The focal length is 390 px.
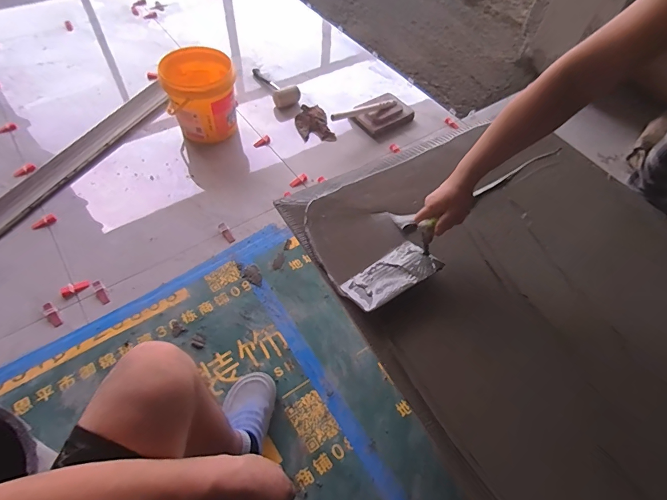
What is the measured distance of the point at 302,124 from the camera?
1496 millimetres

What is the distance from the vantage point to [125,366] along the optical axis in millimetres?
448

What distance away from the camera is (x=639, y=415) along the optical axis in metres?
0.84

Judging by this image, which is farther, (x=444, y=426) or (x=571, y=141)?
(x=571, y=141)

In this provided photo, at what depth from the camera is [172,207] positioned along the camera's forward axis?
49.06 inches

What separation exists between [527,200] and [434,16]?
169.6 centimetres

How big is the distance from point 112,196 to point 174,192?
0.19m

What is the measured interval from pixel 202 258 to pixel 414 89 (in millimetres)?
1166

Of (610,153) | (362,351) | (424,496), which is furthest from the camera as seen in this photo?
(610,153)

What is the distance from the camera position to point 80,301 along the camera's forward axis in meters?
1.02

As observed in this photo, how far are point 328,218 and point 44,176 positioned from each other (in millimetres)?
1032

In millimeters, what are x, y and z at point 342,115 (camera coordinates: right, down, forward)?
(36, -507, 1455)

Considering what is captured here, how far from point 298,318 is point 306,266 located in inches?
6.28

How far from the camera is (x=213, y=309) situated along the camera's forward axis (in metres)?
1.05

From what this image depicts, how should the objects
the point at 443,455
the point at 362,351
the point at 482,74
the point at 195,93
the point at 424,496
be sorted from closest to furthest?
1. the point at 443,455
2. the point at 424,496
3. the point at 362,351
4. the point at 195,93
5. the point at 482,74

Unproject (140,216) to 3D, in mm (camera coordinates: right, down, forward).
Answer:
(-613, -106, 1228)

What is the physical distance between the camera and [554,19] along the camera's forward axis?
162.3cm

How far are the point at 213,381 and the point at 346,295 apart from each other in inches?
18.56

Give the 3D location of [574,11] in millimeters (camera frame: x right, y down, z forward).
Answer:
(968, -959, 1552)

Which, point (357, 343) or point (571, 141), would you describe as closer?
point (357, 343)

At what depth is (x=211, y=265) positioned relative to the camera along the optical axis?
112.3cm

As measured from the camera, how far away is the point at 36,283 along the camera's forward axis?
105.3 cm
